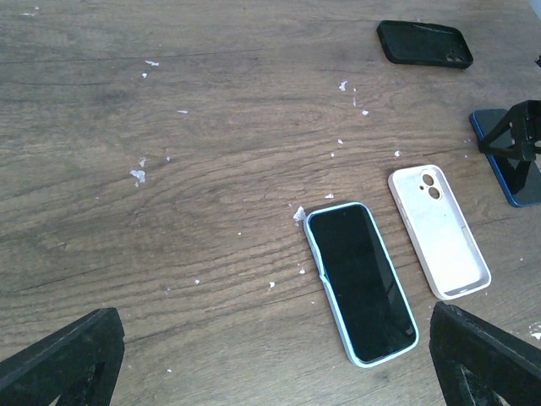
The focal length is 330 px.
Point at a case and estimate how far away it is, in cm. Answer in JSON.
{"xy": [327, 287], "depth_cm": 31.2}
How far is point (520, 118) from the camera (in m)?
0.379
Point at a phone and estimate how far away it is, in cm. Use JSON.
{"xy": [370, 309], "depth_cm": 31.5}
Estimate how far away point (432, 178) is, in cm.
40.7
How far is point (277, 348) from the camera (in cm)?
29.0
